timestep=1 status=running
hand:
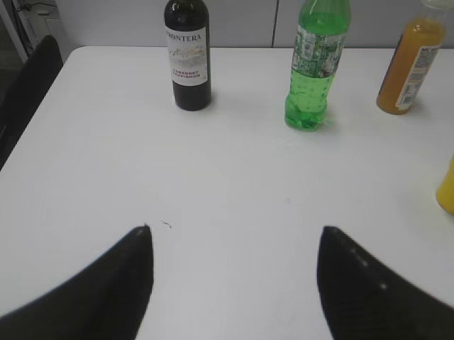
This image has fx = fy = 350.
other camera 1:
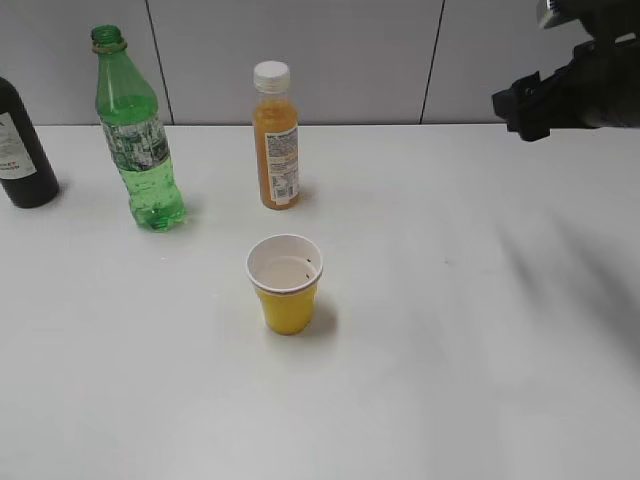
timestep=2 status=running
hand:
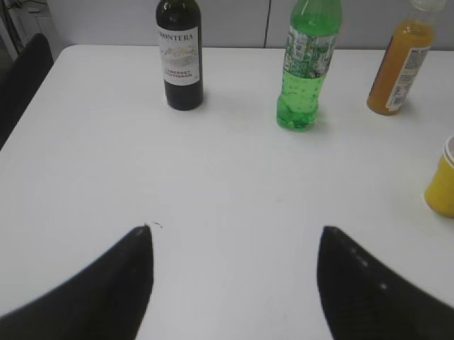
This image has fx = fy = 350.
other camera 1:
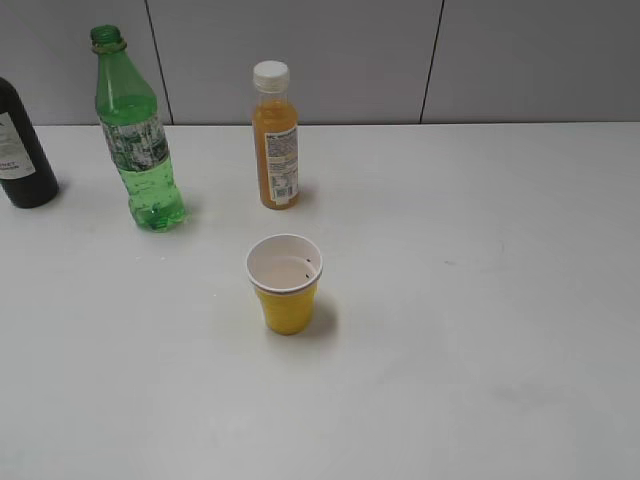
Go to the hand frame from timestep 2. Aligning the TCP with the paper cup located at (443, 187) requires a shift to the right.
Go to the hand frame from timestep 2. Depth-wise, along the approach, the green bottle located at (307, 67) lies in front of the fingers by 0.353 m.
